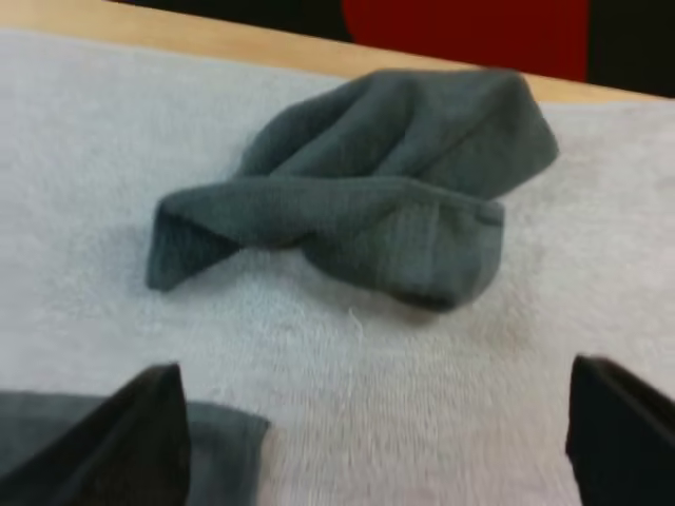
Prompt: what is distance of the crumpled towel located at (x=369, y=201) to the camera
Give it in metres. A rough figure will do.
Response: Its depth is about 0.34 m.

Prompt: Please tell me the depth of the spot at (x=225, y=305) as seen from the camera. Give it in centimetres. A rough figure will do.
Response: About 36 cm.

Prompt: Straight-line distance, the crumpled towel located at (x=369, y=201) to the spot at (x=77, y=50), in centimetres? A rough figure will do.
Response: Approximately 23 cm.

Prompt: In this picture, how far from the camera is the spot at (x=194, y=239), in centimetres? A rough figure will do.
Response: About 35 cm from the camera.

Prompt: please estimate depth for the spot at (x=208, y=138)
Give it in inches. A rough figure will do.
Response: It's roughly 16 in from the lens.

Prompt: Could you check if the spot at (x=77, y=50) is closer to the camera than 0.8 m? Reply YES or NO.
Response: YES.

